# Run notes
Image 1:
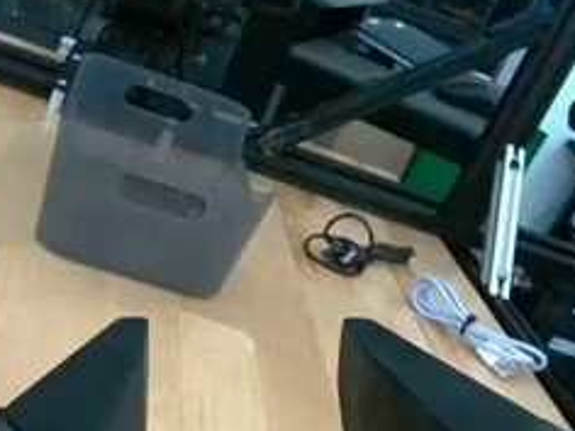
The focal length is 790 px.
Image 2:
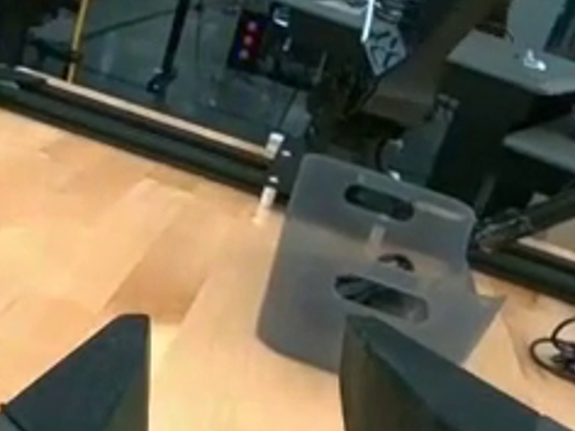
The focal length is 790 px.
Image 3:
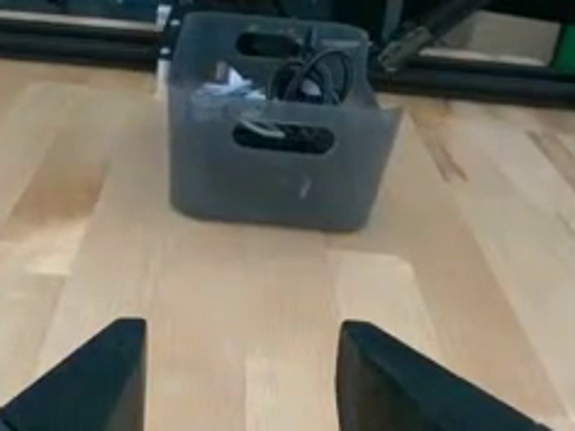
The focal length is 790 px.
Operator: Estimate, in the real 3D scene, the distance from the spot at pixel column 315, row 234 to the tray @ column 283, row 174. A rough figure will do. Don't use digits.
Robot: four centimetres
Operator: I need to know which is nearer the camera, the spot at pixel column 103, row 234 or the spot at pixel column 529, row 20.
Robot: the spot at pixel column 103, row 234
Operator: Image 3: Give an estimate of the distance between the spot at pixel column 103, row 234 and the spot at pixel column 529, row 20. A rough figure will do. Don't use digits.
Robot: sixty-eight centimetres
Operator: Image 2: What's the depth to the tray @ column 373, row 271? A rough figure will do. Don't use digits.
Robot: forty-eight centimetres
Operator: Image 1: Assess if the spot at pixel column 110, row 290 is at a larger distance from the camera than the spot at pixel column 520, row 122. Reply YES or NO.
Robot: NO
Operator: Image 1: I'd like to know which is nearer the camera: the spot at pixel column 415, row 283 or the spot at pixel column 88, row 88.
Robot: the spot at pixel column 88, row 88
